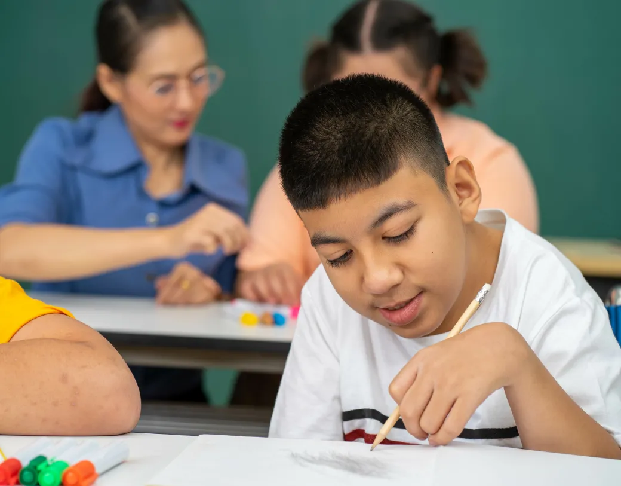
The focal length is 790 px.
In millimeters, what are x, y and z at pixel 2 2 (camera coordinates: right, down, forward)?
(-1382, -1076, 3537)

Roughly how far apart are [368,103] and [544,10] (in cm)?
257

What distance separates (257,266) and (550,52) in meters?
1.80

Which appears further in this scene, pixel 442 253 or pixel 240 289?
pixel 240 289

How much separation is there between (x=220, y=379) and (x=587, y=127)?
187 cm

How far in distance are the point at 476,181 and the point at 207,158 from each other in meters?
1.36

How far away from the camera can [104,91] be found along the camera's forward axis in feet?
7.34

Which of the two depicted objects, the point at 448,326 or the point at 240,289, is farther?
the point at 240,289

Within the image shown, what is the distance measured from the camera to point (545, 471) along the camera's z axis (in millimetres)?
701

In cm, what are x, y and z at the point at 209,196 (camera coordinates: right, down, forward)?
(-28, -13, 220)

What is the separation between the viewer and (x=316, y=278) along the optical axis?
1.15m

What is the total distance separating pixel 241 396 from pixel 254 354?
64 centimetres

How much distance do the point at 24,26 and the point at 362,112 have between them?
3.03 m

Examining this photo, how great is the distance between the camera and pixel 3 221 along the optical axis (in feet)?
6.37

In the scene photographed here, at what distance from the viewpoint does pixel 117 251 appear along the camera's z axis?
1.87m

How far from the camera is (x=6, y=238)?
1892 millimetres

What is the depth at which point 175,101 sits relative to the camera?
209 centimetres

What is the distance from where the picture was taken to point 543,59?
3.24 meters

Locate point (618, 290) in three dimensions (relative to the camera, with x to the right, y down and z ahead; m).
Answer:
(0.47, 0.07, 1.21)

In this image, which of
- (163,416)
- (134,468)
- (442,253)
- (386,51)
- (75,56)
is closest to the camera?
(134,468)

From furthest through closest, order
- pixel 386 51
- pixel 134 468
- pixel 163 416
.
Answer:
pixel 386 51 > pixel 163 416 > pixel 134 468

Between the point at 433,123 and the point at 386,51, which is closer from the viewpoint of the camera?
the point at 433,123

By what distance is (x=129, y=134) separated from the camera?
2.17 metres
